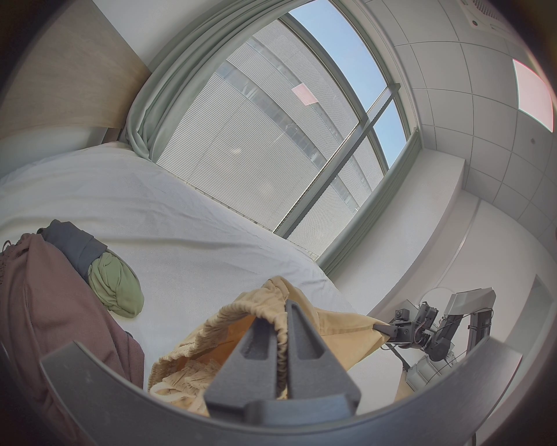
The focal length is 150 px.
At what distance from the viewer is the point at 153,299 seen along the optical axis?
238mm

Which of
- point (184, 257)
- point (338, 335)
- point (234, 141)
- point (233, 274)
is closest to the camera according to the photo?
point (338, 335)

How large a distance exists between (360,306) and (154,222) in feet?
7.34

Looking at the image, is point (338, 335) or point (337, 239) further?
point (337, 239)

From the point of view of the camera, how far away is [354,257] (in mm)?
1999

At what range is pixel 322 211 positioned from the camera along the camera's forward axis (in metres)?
1.65

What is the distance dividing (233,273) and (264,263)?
26.3 cm

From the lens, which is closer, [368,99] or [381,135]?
[368,99]

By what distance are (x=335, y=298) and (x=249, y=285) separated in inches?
30.68

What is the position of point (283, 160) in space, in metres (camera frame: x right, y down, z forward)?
(0.050, -0.574, 1.315)

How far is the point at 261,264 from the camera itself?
0.72 meters

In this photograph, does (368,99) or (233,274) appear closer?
(233,274)

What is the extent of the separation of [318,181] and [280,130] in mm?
632

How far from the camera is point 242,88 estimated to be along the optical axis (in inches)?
35.02

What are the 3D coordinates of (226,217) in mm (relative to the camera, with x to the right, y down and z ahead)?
(-333, -35, 941)

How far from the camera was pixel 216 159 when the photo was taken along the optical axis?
3.537ft

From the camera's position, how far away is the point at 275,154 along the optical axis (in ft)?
4.14

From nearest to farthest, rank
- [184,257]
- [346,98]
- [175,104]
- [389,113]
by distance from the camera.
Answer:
[184,257] → [175,104] → [346,98] → [389,113]

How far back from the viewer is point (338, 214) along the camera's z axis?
5.863 feet

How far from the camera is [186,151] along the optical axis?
3.113ft

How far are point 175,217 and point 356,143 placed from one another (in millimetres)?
1721

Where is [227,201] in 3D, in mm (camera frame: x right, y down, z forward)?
(-444, -193, 1264)

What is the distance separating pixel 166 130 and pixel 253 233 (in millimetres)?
916
